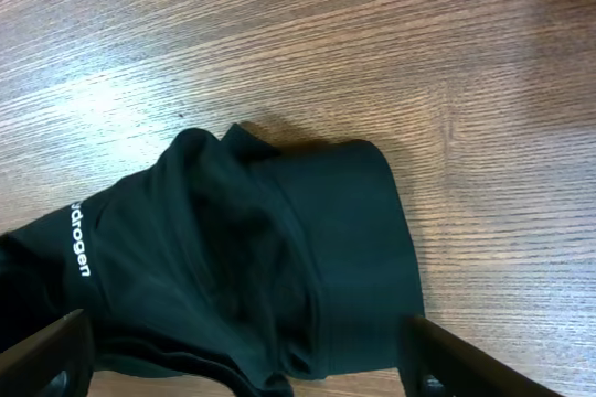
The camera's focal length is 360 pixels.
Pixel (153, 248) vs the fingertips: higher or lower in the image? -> Higher
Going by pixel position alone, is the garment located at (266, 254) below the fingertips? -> No
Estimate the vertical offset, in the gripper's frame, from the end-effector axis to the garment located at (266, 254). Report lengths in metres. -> Down 0.042 metres
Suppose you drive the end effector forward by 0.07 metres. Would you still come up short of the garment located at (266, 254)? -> Yes
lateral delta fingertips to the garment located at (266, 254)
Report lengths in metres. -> Right 0.008 metres
